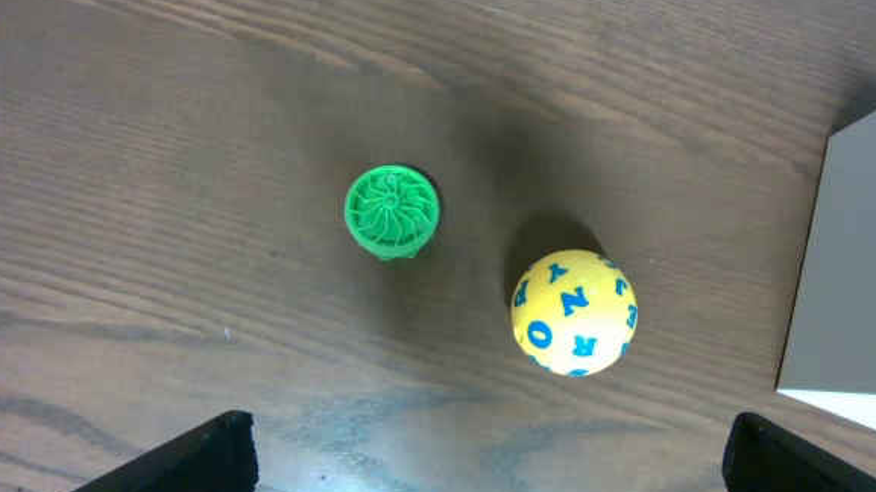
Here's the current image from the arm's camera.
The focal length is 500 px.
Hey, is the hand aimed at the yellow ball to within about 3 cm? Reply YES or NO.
NO
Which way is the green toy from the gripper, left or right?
Left, judging by the image.
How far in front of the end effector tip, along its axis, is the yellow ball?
13.2 cm forward.
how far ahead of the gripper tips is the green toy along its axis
18.9 cm from the fingertips.
